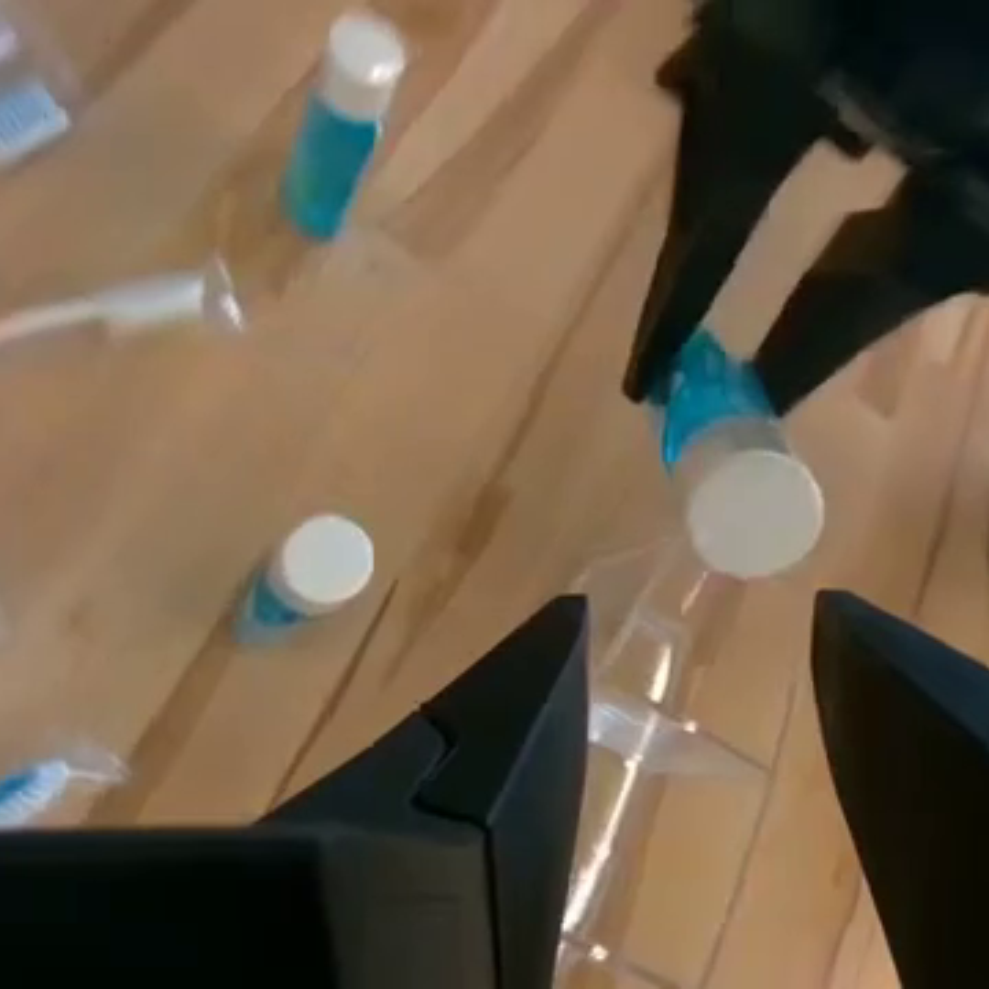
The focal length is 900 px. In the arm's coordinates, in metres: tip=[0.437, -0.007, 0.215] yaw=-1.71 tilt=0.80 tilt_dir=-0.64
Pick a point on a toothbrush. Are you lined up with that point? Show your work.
Toothbrush: pixel (17, 122)
Going straight down, the gripper lands at: (367, 734)
Offset right in the picture ≈ -0.134 m
Offset up in the picture ≈ 0.189 m
Picture right, in the arm's axes = (cos(yaw), sin(yaw)) = (cos(-1.71), sin(-1.71)) = (-0.139, -0.990)
Picture up, in the arm's axes = (-sin(yaw), cos(yaw)) = (0.990, -0.139)
Move = offset right × picture right + offset up × picture up = -0.134 × (-0.139, -0.990) + 0.189 × (0.990, -0.139) = (0.206, 0.106) m
New position = tip + move = (0.437, -0.007) + (0.206, 0.106) = (0.643, 0.099) m
Length of the move = √(0.206² + 0.106²) = 0.232 m
Lined up (within 0.02 m)? 0.232 ≥ 0.02, so no
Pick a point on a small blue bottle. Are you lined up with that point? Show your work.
Small blue bottle: pixel (366, 50)
Going straight down, the gripper lands at: (367, 734)
Offset right in the picture ≈ -0.036 m
Offset up in the picture ≈ 0.189 m
Picture right, in the arm's axes = (cos(yaw), sin(yaw)) = (cos(-1.71), sin(-1.71)) = (-0.139, -0.990)
Picture up, in the arm's axes = (-sin(yaw), cos(yaw)) = (0.990, -0.139)
Move = offset right × picture right + offset up × picture up = -0.036 × (-0.139, -0.990) + 0.189 × (0.990, -0.139) = (0.192, 0.009) m
New position = tip + move = (0.437, -0.007) + (0.192, 0.009) = (0.629, 0.002) m
Length of the move = √(0.192² + 0.009²) = 0.192 m
Lined up (within 0.02 m)? 0.192 ≥ 0.02, so no
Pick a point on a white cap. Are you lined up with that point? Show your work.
White cap: pixel (756, 512)
Going straight down, the gripper lands at: (367, 734)
Offset right in the picture ≈ 0.021 m
Offset up in the picture ≈ 0.024 m
Picture right, in the arm's axes = (cos(yaw), sin(yaw)) = (cos(-1.71), sin(-1.71)) = (-0.139, -0.990)
Picture up, in the arm's axes = (-sin(yaw), cos(yaw)) = (0.990, -0.139)
Move = offset right × picture right + offset up × picture up = 0.021 × (-0.139, -0.990) + 0.024 × (0.990, -0.139) = (0.021, -0.024) m
New position = tip + move = (0.437, -0.007) + (0.021, -0.024) = (0.458, -0.031) m
Length of the move = √(0.021² + (-0.024)²) = 0.032 m
Lined up (within 0.02 m)? 0.032 ≥ 0.02, so no
